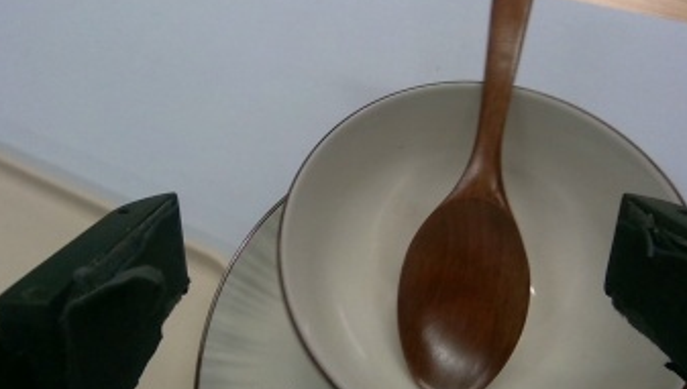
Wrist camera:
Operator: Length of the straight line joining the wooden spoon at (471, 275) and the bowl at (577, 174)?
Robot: approx. 5.0 cm
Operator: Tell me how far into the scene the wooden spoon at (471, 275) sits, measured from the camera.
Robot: approx. 15.0 cm
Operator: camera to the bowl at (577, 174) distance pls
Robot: approx. 14.9 cm
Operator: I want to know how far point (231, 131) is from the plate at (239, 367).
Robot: approx. 13.1 cm
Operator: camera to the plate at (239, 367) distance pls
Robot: approx. 16.2 cm
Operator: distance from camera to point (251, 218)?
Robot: approx. 21.6 cm
